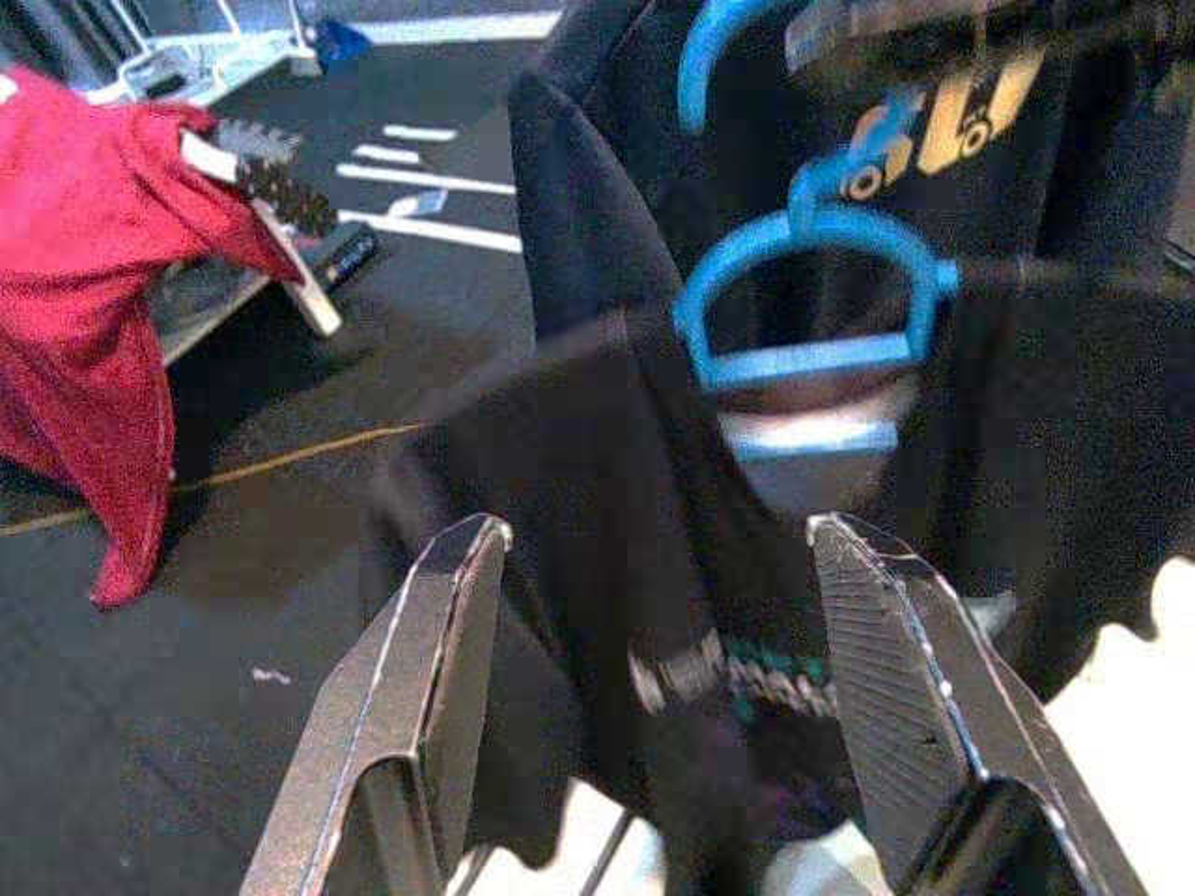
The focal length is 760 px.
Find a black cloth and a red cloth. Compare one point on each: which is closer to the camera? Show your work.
Black cloth: at (661, 671), depth ≈ 35.9 cm
Red cloth: at (101, 200), depth ≈ 114.7 cm
Compare the depths: 35.9 < 114.7
Closer: black cloth
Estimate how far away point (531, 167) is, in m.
0.33
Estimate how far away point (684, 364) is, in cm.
26.8
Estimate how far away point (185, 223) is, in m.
1.16
